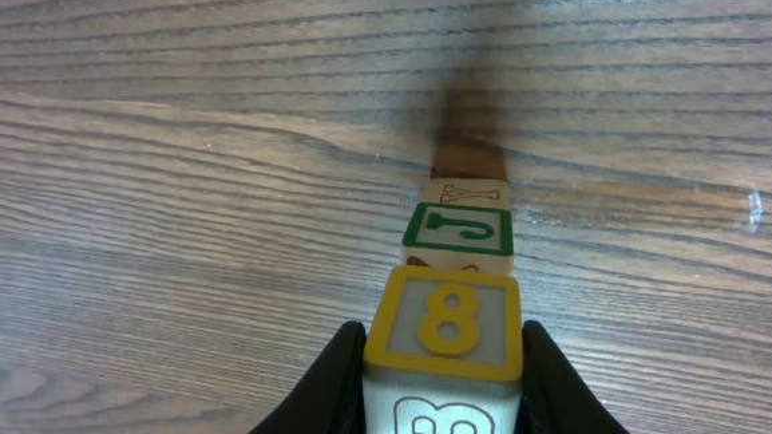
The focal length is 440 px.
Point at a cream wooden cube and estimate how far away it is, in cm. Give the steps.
Location: (444, 346)
Endpoints: (365, 350), (521, 350)
Size in the image = 521 − 365 = 156 px
Actual size ≈ 2.7 cm
Distance = focal length × actual size ÷ size in the image = 440 × 2.7 ÷ 156 = 7.6 cm
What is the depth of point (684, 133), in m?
0.15
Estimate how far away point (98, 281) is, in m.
0.22
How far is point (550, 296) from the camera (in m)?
0.18
